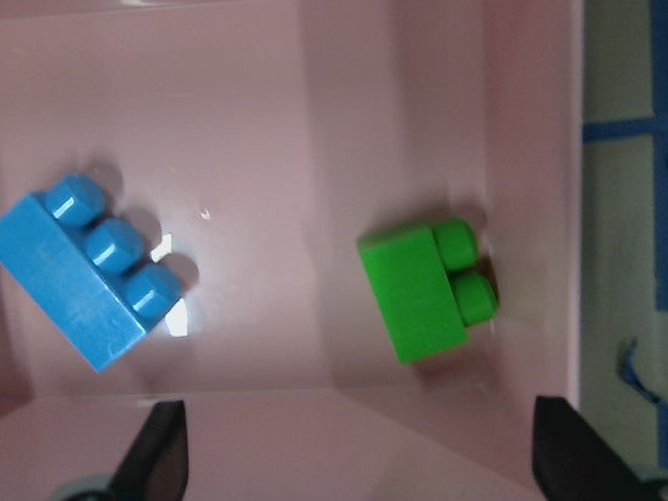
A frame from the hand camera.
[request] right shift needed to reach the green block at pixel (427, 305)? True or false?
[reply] True.
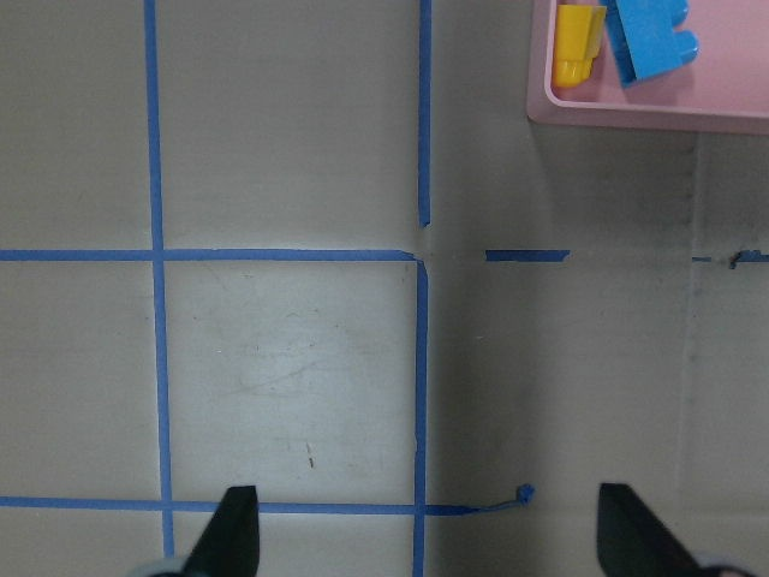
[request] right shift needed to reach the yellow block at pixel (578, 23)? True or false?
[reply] True.
